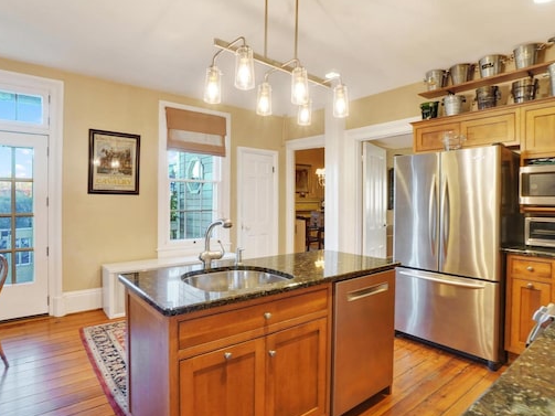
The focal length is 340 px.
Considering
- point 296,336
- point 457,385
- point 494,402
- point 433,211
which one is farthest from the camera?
point 433,211

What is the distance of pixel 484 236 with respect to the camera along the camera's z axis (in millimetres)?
2699

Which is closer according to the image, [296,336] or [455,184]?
[296,336]

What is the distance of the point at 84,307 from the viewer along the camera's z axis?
3.81 metres

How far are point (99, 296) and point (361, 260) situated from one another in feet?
10.4

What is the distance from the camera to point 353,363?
1.99 m

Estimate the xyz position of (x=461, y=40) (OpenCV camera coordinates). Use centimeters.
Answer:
(156, -143, 287)

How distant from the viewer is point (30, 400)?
216 cm

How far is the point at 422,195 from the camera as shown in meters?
3.06

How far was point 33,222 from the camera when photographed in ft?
11.6

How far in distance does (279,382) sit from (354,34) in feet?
8.66

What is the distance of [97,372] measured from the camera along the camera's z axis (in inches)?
99.5

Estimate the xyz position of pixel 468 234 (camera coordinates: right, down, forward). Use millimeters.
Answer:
(1563, 216, 2780)

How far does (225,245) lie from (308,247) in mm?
3193

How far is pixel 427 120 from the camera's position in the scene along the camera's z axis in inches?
134

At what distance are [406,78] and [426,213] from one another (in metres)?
1.65

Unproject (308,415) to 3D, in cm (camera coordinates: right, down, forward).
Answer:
(16, 110, 180)

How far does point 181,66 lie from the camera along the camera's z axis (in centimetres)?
348

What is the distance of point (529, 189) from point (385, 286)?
1647mm

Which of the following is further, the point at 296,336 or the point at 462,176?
the point at 462,176

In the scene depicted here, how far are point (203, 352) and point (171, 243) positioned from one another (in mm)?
3237

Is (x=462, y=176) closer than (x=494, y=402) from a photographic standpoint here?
No

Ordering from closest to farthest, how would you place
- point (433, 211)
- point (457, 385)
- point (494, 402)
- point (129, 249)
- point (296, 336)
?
point (494, 402), point (296, 336), point (457, 385), point (433, 211), point (129, 249)
